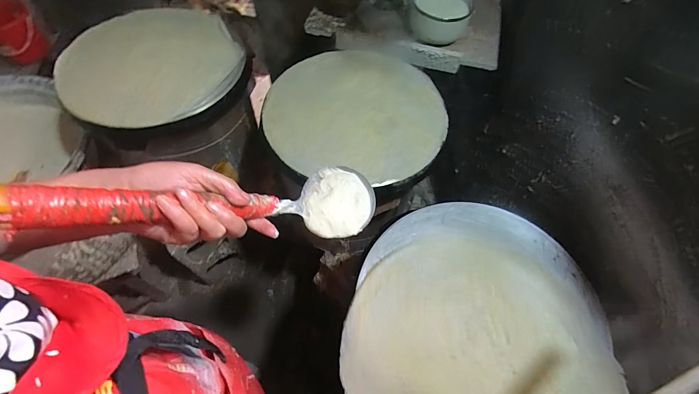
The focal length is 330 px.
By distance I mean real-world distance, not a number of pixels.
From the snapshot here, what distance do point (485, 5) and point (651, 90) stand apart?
0.543m

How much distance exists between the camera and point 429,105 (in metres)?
0.734

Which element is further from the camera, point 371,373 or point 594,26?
point 594,26

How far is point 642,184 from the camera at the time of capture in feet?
1.902

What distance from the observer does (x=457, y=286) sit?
54.5 cm

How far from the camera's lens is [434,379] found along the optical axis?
454mm

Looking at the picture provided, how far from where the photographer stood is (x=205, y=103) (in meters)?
0.701

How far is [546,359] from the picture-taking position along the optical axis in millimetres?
480

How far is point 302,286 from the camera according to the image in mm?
1441

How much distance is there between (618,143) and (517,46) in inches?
18.60

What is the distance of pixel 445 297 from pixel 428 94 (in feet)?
1.478

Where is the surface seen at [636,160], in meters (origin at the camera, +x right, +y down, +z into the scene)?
(0.506, -0.064, 0.582)

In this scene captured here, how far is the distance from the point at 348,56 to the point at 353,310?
0.596 meters

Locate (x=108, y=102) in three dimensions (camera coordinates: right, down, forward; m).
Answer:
(-0.481, -0.188, 0.659)

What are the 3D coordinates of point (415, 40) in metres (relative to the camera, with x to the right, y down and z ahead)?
(0.173, -0.410, 0.866)

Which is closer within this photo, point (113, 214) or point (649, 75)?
point (113, 214)

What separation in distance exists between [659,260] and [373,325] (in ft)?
1.670

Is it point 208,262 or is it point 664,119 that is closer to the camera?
point 664,119

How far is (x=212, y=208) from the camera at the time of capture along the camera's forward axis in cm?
32.4

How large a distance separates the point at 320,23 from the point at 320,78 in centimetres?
23.2

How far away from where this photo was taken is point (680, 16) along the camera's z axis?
0.514 m

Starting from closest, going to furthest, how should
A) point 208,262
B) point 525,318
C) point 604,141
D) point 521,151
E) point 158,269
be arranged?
point 525,318 < point 604,141 < point 521,151 < point 208,262 < point 158,269

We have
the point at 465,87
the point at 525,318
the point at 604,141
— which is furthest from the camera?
the point at 465,87
